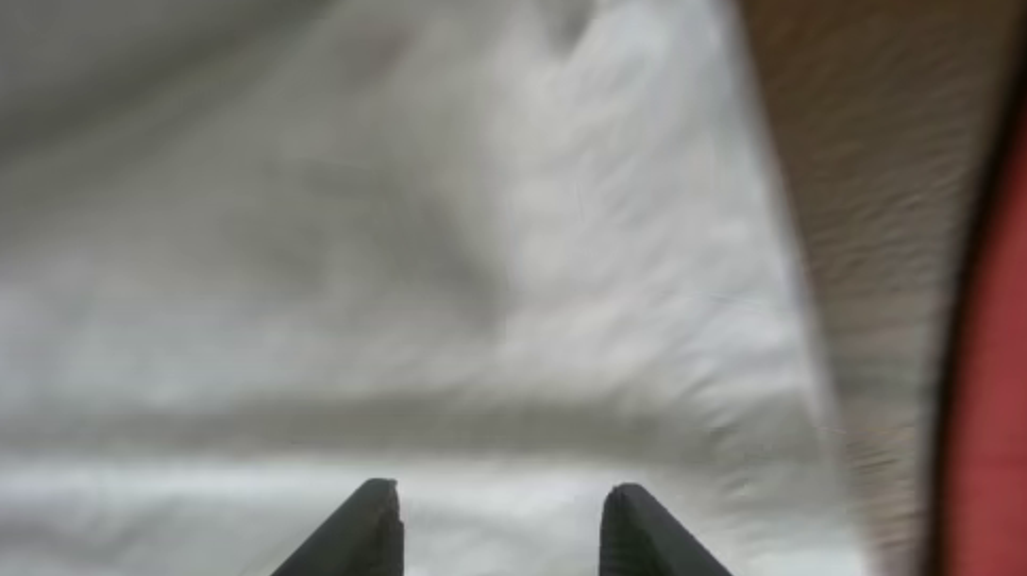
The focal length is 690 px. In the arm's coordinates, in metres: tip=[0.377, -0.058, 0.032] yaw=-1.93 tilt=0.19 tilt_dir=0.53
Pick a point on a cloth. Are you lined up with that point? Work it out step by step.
Cloth: at (305, 215)
Where the gripper would land: (531, 378)
Gap right in the image ~ -0.044 m
Gap up in the image ~ 0.031 m
Image right, in the arm's axes = (cos(yaw), sin(yaw)) = (cos(-1.93), sin(-1.93)) = (-0.352, -0.936)
Image up, in the arm's axes = (-sin(yaw), cos(yaw)) = (0.936, -0.352)
Move = gap right * image right + gap up * image up = -0.044 * (-0.352, -0.936) + 0.031 * (0.936, -0.352) = (0.045, 0.030) m
New position = tip + move = (0.377, -0.058) + (0.045, 0.030) = (0.422, -0.028) m
Distance to move = sqrt(0.045**2 + 0.030**2) = 0.054 m
Lined up (within 0.02 m)? 0.054 >= 0.02, so no
